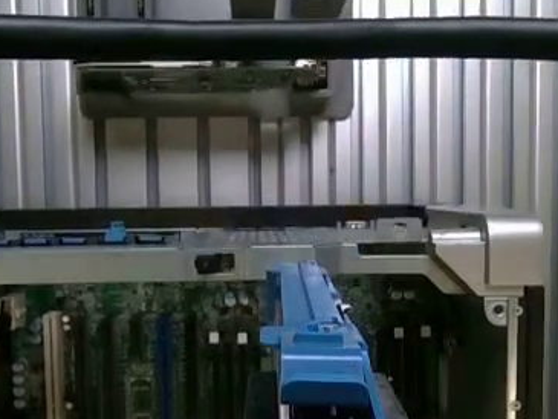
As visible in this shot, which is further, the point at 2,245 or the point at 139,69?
the point at 139,69

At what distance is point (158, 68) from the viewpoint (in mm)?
382

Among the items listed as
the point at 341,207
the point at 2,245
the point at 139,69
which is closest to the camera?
the point at 2,245

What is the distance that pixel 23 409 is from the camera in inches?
17.51

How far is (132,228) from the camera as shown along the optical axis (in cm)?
44.8

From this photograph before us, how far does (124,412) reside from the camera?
45.2 cm

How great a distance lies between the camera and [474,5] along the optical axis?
47.1 cm

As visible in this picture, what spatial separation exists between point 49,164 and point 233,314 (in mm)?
180

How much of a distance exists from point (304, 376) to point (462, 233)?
0.731 ft

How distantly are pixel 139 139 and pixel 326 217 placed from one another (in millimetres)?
154

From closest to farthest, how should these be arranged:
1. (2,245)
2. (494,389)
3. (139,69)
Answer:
(2,245) < (494,389) < (139,69)

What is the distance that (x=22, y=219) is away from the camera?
443mm

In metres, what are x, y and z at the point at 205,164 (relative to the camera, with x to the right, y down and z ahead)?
(-0.056, -0.034, 0.464)

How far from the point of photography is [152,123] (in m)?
0.462

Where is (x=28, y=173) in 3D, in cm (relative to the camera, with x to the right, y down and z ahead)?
(-19.1, -2.7, 45.5)

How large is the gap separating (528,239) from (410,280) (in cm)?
15.9

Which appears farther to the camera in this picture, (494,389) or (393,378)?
(393,378)

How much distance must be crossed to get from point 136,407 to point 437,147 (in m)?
0.307

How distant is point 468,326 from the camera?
1.277 ft

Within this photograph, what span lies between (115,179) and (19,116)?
0.283 ft

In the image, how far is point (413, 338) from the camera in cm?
45.7

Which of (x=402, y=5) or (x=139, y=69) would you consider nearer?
(x=139, y=69)

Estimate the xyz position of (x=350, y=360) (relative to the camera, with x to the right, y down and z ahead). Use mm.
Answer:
(15, 30, 121)
